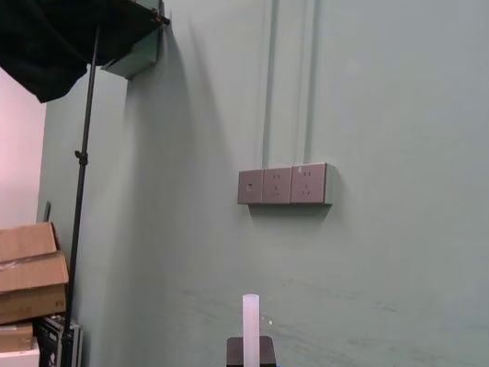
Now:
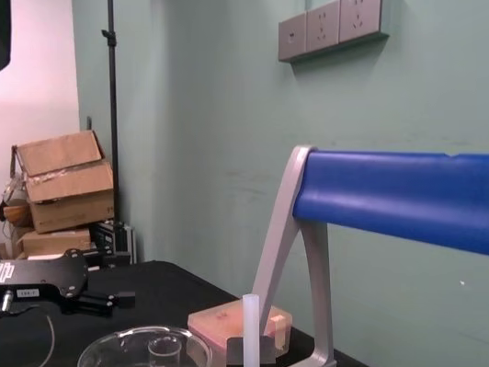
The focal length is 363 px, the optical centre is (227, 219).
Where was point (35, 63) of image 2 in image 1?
[1, 146]
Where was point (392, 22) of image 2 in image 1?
[334, 196]
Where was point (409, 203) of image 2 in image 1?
out of view
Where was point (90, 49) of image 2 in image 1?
[59, 140]
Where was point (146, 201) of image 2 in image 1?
[98, 301]
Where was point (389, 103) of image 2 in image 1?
[331, 261]
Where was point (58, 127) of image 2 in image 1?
[14, 209]
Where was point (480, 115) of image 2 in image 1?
[405, 289]
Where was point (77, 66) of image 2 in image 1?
[44, 153]
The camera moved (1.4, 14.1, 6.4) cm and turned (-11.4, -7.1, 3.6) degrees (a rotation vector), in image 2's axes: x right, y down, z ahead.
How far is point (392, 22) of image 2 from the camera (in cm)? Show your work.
Match in image 1: (334, 196)
Lens distortion: small
With the camera's turn undone = (334, 196) rotated by (11.4, 7.1, -3.6) degrees = (386, 110)
Disparity in y = 110 − 22 = 88 px
Pixels from centre = 110 − 219 = -109 px
Depth = (focal length × move down − pixels from centre × move ahead) ÷ disparity = (363 × 14.1 − (-109) × 6.4) ÷ 88 = (5118.3 − (-697.6)) ÷ 88 = 5815.9 ÷ 88 = 66.1 cm
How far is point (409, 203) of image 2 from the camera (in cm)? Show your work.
Match in image 1: out of view, so can't triangulate
Depth by eye ≈ 27.6 cm
